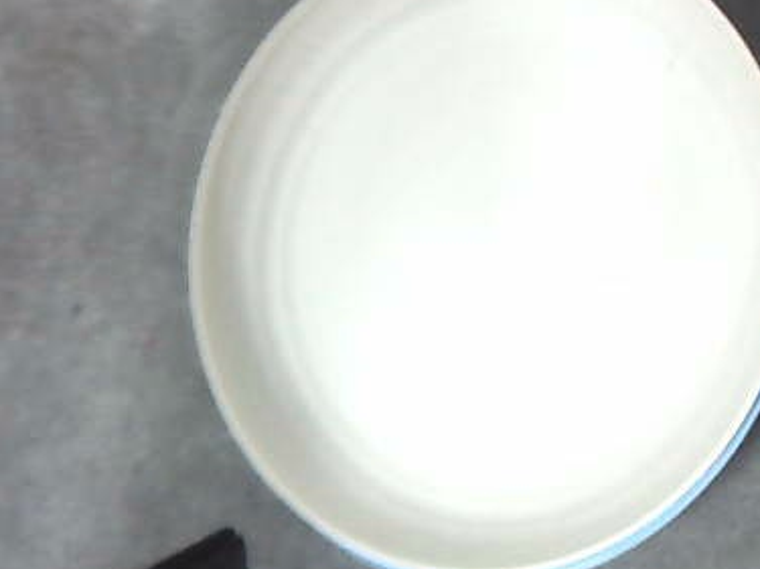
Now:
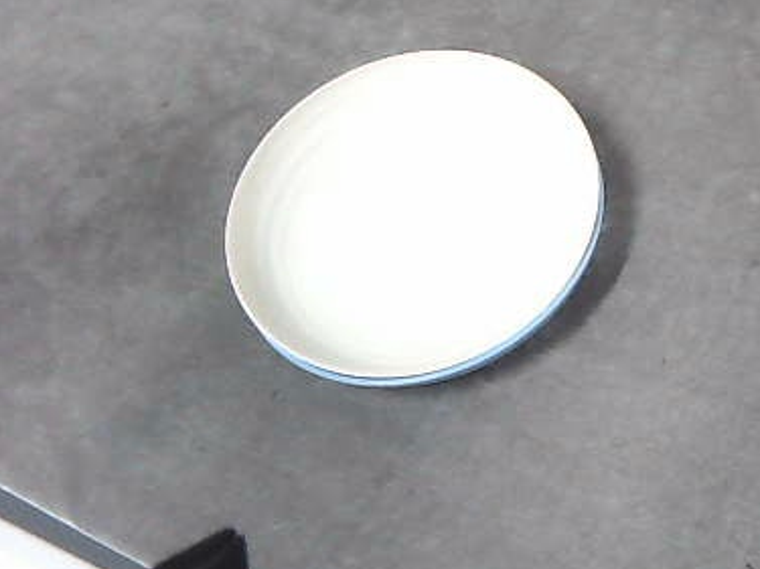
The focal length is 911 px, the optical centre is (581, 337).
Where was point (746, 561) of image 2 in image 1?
out of view
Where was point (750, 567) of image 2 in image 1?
out of view
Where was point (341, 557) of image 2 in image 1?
out of view
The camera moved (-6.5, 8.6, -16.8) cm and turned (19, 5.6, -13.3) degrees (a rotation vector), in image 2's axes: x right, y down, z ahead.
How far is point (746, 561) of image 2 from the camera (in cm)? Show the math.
In image 1: out of view, so can't triangulate
Depth by eye ≈ 38.7 cm
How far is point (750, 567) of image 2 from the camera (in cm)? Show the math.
In image 1: out of view, so can't triangulate
Depth by eye ≈ 38.6 cm
